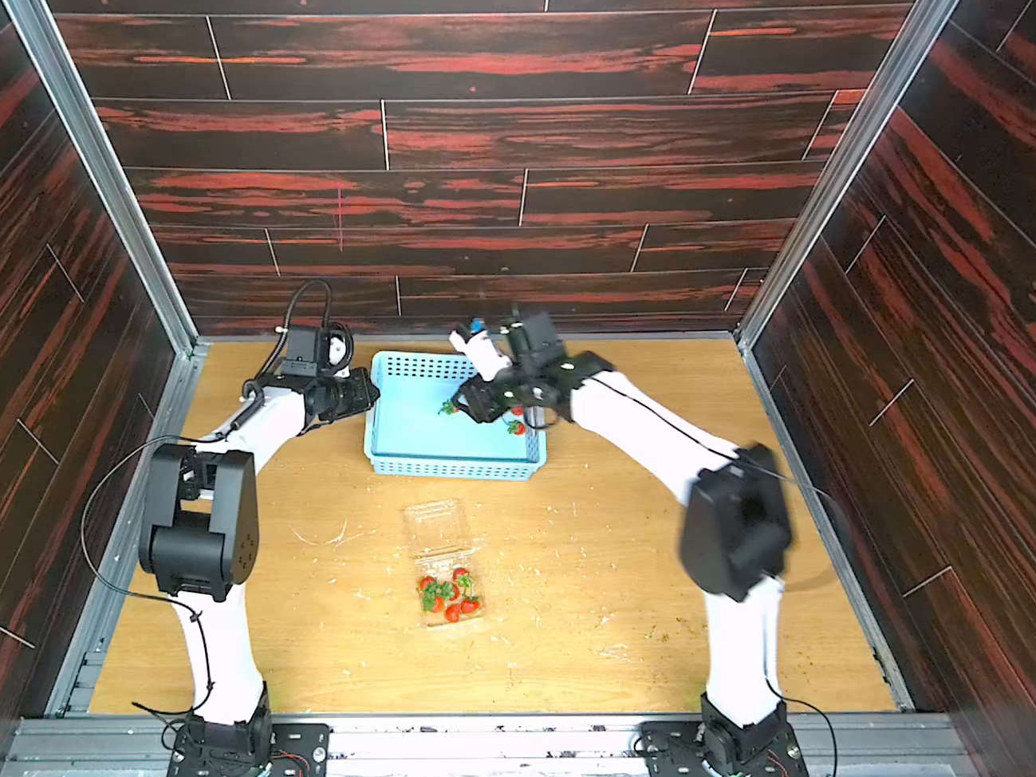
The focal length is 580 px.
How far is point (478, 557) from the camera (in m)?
0.926
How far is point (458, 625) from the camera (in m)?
0.855
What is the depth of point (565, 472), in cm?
100.9
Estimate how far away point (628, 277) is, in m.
1.135
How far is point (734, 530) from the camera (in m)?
0.535
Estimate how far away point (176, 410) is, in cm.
114.8
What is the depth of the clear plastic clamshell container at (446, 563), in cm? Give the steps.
Opposite edges: (431, 500), (460, 626)
Actual size ≈ 20.5 cm
Size in pixels = √((460 - 431)² + (626 - 500)²) = 129 px
Distance = focal length × actual size / size in pixels = 580 × 20.5 / 129 = 92.2 cm
